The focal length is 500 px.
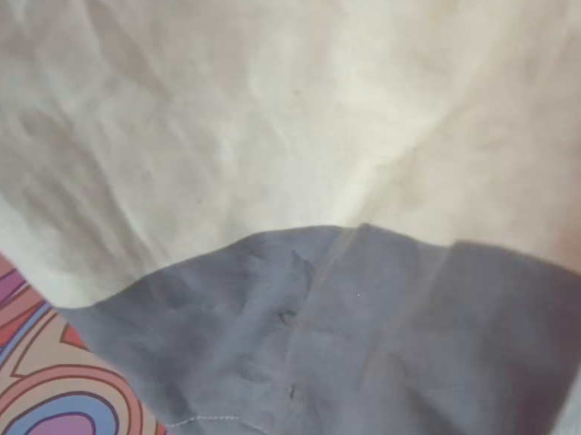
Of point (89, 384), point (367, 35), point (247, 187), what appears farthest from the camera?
point (89, 384)

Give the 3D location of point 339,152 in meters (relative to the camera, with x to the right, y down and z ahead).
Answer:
(0.013, -0.015, 0.130)

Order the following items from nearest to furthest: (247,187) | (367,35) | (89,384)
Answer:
(367,35) → (247,187) → (89,384)

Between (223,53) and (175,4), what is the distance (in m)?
0.01

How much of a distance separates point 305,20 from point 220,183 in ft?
0.15

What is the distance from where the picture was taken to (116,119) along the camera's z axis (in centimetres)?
13.5

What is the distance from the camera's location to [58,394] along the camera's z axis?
0.65 m

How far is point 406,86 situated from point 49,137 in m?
0.08

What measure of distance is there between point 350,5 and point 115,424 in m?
0.68

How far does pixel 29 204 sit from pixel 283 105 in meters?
0.07

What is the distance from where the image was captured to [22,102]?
0.13 m

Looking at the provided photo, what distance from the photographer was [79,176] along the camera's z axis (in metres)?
0.14

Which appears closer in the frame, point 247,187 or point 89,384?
point 247,187

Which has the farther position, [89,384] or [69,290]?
[89,384]

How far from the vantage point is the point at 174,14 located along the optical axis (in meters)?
0.12

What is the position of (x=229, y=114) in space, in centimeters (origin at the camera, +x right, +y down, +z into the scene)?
(-1.3, -2.3, 13.4)

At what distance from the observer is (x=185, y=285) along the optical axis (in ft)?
0.49

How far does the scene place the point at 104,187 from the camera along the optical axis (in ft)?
0.47

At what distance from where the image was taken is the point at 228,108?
0.13 m

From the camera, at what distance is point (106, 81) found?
0.13m

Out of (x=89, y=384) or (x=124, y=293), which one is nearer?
(x=124, y=293)

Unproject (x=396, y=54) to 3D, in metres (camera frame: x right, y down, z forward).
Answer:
(0.024, -0.034, 0.113)
